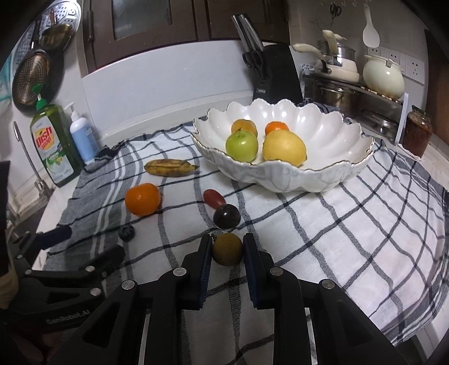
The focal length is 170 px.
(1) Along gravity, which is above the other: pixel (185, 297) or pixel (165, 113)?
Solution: pixel (185, 297)
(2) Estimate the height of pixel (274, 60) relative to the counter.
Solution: 168 mm
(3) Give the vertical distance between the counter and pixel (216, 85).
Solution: 93 mm
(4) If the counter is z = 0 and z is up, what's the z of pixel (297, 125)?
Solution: 25 mm
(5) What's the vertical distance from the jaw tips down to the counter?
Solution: 37 mm
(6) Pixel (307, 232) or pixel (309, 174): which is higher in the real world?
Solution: pixel (309, 174)
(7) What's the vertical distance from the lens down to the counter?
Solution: 150 mm
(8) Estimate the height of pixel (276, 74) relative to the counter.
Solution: 124 mm
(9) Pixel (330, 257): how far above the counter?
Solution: 0 mm
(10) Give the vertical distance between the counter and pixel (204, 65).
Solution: 163 mm
